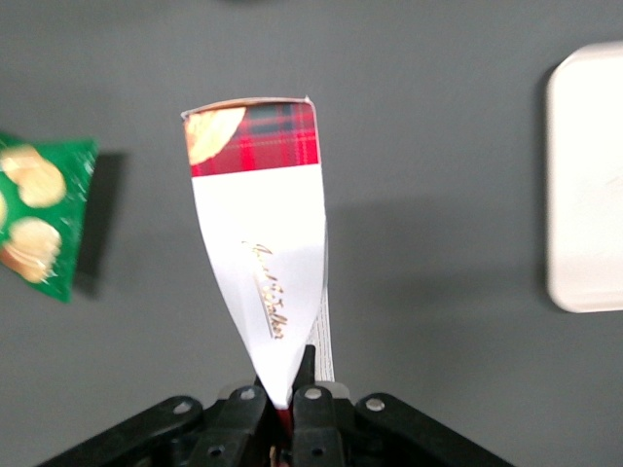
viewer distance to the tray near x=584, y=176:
37.2cm
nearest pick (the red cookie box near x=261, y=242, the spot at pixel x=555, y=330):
the red cookie box near x=261, y=242
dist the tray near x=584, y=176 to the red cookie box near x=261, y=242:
38.9cm
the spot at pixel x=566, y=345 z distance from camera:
40.2cm
